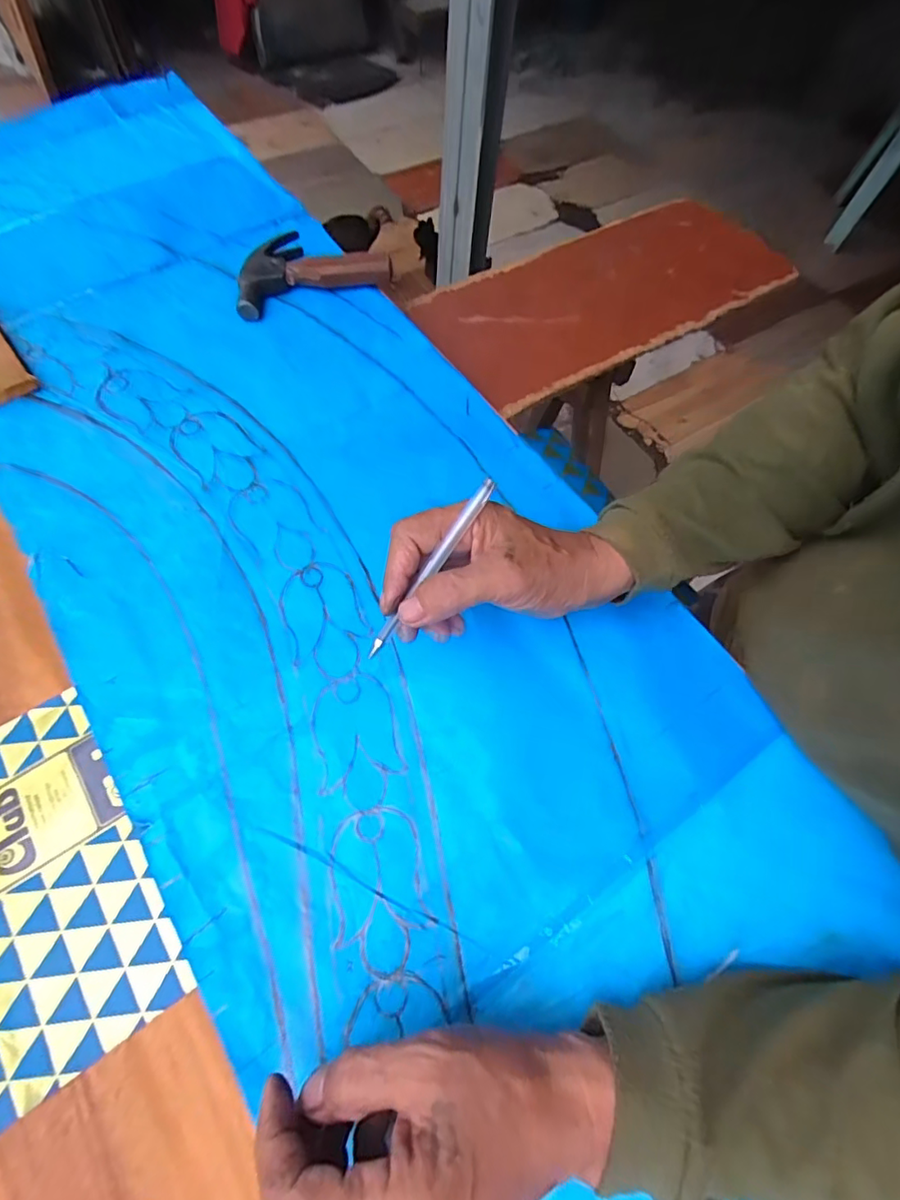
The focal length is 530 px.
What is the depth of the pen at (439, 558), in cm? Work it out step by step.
Opposite edges: (492, 480), (369, 656)
Actual size across the line of sight ≈ 12.9 cm
Apparent size = √((492 - 369)² + (656 - 480)²) = 215 px
Depth = focal length × actual size / apparent size = 530 × 12.9 / 215 = 31.8 cm
